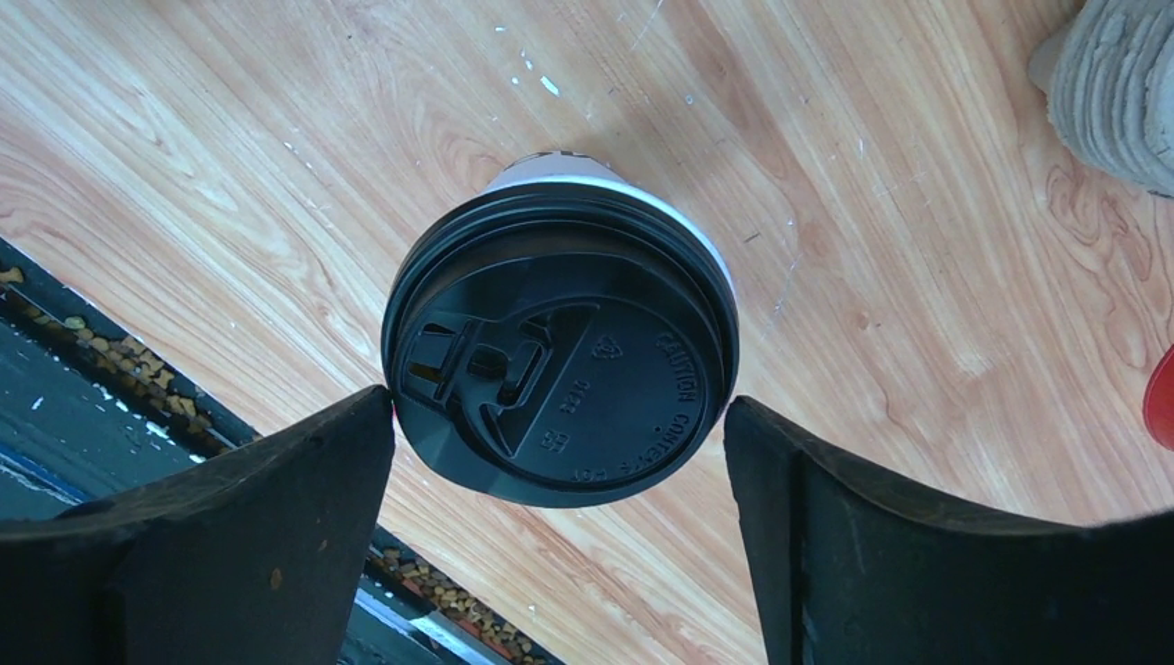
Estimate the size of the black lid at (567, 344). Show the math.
True span ≈ 8.3 cm
Opposite edges: (382, 344), (737, 344)
Apparent span = 737 - 382 = 355 px
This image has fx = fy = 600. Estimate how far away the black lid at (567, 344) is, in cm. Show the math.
Depth = focal length * true span / apparent span = 600 * 8.3 / 355 = 14.0 cm
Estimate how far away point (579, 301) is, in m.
0.126
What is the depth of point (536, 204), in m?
0.125
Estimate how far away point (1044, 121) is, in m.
0.241
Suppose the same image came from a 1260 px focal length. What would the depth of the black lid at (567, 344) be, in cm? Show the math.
Depth = focal length * true span / apparent span = 1260 * 8.3 / 355 = 29.5 cm
